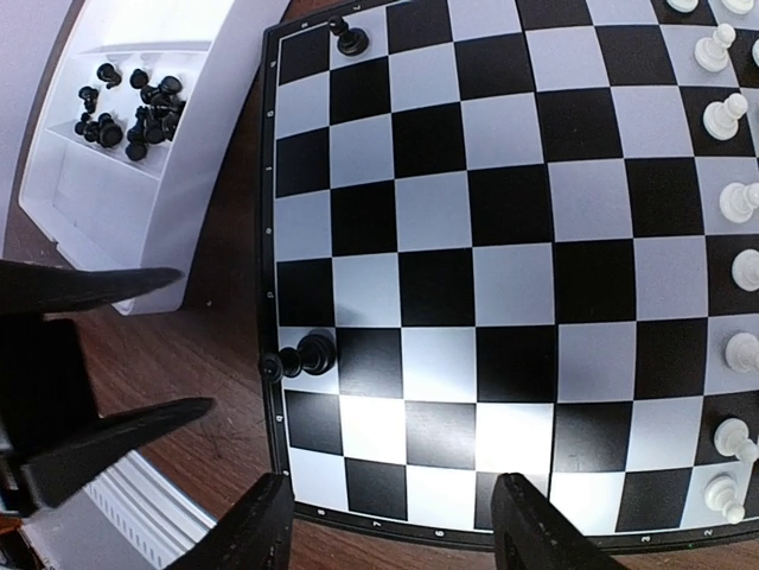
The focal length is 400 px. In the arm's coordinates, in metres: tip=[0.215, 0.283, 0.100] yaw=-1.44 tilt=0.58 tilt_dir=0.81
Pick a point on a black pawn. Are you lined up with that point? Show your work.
Black pawn: at (351, 38)
Going straight down, the gripper lands at: (458, 417)
Gap right in the picture ≈ -0.040 m
Gap up in the picture ≈ 0.173 m
Picture right, in the arm's axes = (cos(yaw), sin(yaw)) = (cos(-1.44), sin(-1.44)) = (0.130, -0.991)
Picture up, in the arm's axes = (-sin(yaw), cos(yaw)) = (0.991, 0.130)
Move = gap right × picture right + gap up × picture up = -0.040 × (0.130, -0.991) + 0.173 × (0.991, 0.130) = (0.166, 0.062) m
New position = tip + move = (0.215, 0.283) + (0.166, 0.062) = (0.381, 0.345) m
Length of the move = √(0.166² + 0.062²) = 0.177 m
Lined up (within 0.02 m)? 0.177 ≥ 0.02, so no
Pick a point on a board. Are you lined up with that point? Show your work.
Board: at (491, 187)
Going straight down, the gripper lands at: (458, 417)
Gap right in the picture ≈ 0.016 m
Gap up in the picture ≈ 0.093 m
Picture right, in the arm's axes = (cos(yaw), sin(yaw)) = (cos(-1.44), sin(-1.44)) = (0.130, -0.991)
Picture up, in the arm's axes = (-sin(yaw), cos(yaw)) = (0.991, 0.130)
Move = gap right × picture right + gap up × picture up = 0.016 × (0.130, -0.991) + 0.093 × (0.991, 0.130) = (0.094, -0.004) m
New position = tip + move = (0.215, 0.283) + (0.094, -0.004) = (0.309, 0.279) m
Length of the move = √(0.094² + (-0.004)²) = 0.094 m
Lined up (within 0.02 m)? 0.094 ≥ 0.02, so no
